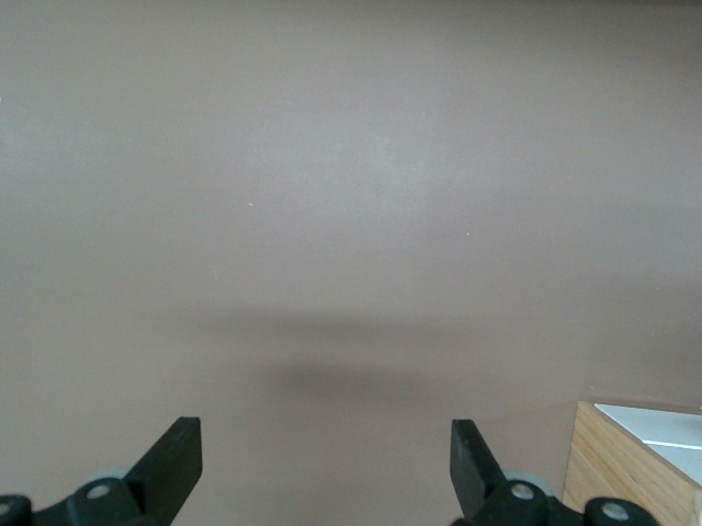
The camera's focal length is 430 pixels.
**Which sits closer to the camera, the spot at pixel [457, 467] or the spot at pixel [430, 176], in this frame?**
spot at pixel [457, 467]

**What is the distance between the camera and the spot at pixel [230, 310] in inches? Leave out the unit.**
21.6

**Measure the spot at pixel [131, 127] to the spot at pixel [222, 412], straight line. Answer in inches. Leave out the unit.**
15.0

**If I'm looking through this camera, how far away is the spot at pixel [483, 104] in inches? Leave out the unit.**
20.4

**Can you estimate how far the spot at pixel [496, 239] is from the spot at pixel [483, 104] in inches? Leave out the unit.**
6.6

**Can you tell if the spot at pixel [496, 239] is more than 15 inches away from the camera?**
yes

